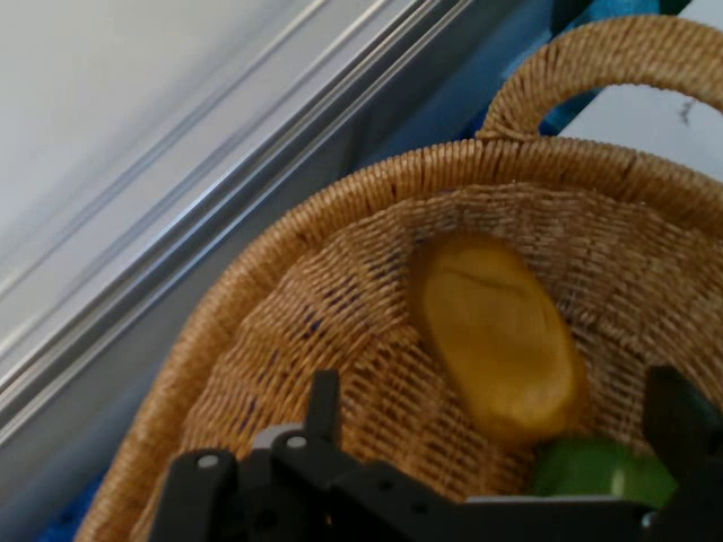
Looking through the camera, the surface at (679, 198) is about twenty-five centimetres away.
The surface at (1, 289) appears at a camera distance of thirty-nine centimetres.
The range from the camera to the surface at (67, 157) is thirty-nine centimetres.
The distance between the lens and the surface at (447, 92) is fifty-five centimetres.
